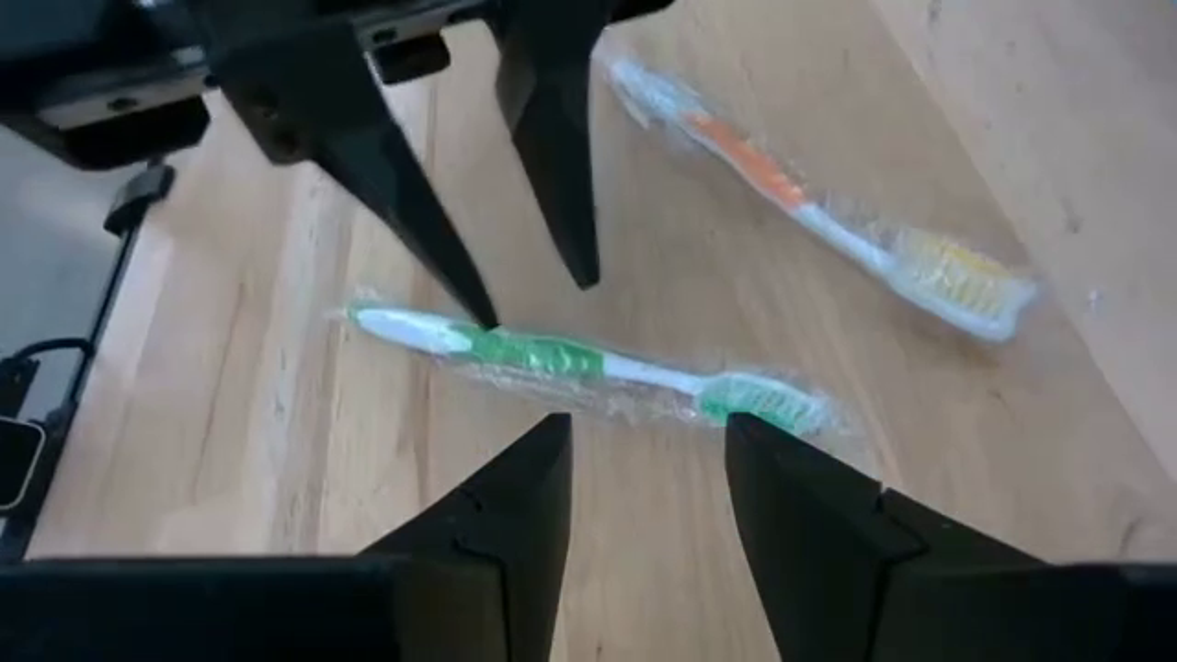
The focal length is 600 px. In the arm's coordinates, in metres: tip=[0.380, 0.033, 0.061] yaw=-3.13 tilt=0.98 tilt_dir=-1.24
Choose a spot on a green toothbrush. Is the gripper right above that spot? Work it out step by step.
Green toothbrush: pixel (587, 361)
Where the gripper would land: (727, 511)
Error right in the picture: about -0.036 m
Error up in the picture: about 0.049 m
Picture right, in the arm's axes = (cos(yaw), sin(yaw)) = (cos(-3.13), sin(-3.13)) = (-1.000, -0.012)
Picture up, in the arm's axes = (-sin(yaw), cos(yaw)) = (0.012, -1.000)
Move = error right * picture right + error up * picture up = -0.036 * (-1.000, -0.012) + 0.049 * (0.012, -1.000) = (0.037, -0.049) m
Target = tip + move = (0.380, 0.033) + (0.037, -0.049) = (0.417, -0.016) m
Length of the move = sqrt(0.037^2 + (-0.049)^2) = 0.061 m
Lined up (within 0.02 m)? 0.061 >= 0.02, so no
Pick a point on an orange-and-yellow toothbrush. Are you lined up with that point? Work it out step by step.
Orange-and-yellow toothbrush: pixel (760, 173)
Where the gripper would land: (727, 511)
Error right in the picture: about 0.026 m
Error up in the picture: about 0.104 m
Picture right, in the arm's axes = (cos(yaw), sin(yaw)) = (cos(-3.13), sin(-3.13)) = (-1.000, -0.012)
Picture up, in the arm's axes = (-sin(yaw), cos(yaw)) = (0.012, -1.000)
Move = error right * picture right + error up * picture up = 0.026 * (-1.000, -0.012) + 0.104 * (0.012, -1.000) = (-0.025, -0.104) m
Target = tip + move = (0.380, 0.033) + (-0.025, -0.104) = (0.355, -0.071) m
Length of the move = sqrt((-0.025)^2 + (-0.104)^2) = 0.107 m
Lined up (within 0.02 m)? 0.107 >= 0.02, so no
